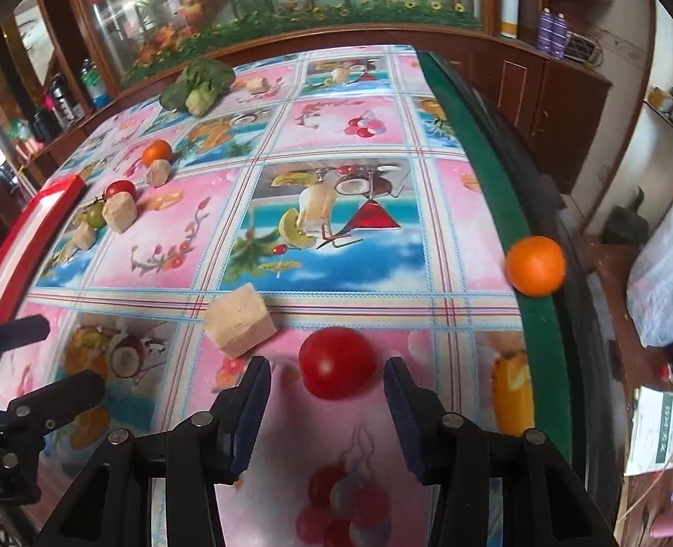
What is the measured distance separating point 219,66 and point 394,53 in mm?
268

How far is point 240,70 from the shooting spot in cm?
41.6

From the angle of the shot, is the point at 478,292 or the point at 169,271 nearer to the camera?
the point at 478,292

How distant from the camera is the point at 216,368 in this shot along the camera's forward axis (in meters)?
0.14

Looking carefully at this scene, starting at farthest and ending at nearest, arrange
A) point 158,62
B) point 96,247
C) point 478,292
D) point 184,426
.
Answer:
point 158,62, point 96,247, point 478,292, point 184,426

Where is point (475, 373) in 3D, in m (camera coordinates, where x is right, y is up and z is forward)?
(0.066, -0.046, 0.121)

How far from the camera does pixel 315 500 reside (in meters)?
0.10

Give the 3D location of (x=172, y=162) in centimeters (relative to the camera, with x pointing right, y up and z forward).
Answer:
(-18.3, 12.8, 27.7)

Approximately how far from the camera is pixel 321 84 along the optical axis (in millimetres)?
352

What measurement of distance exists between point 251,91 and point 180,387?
40.5cm

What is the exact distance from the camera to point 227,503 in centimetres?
9.5

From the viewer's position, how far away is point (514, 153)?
0.665 ft

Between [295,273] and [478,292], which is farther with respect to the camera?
[295,273]

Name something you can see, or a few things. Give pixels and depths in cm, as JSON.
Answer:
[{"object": "beige block", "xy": [240, 326], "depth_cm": 12.2}, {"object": "orange", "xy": [535, 265], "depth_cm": 12.3}, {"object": "red tomato", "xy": [336, 369], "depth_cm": 10.9}]

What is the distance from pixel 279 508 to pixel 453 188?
0.720ft

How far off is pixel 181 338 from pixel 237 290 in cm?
5.3

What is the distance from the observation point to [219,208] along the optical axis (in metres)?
0.21

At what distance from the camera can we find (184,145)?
297mm
